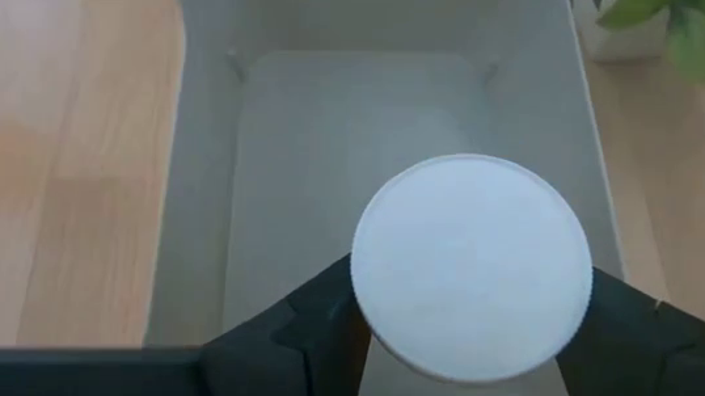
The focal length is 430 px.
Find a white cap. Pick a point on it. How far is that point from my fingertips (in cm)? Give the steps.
Where the fingertips would meet: pixel (454, 276), depth ≈ 10.9 cm
White cap: pixel (469, 268), depth ≈ 7.9 cm
Ahead = object depth - fingertip depth = 7.9 - 10.9 = -3.0 cm
Right of the fingertips ≈ 0.0 cm
Down from the fingertips ≈ -0.7 cm
Distance = √(ahead² + right² + down²) = √((-3.0)² + 0.0² + (-0.7)²) = 3.1 cm
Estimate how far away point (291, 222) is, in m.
0.197
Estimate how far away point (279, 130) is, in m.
0.208
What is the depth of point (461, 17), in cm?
19.9
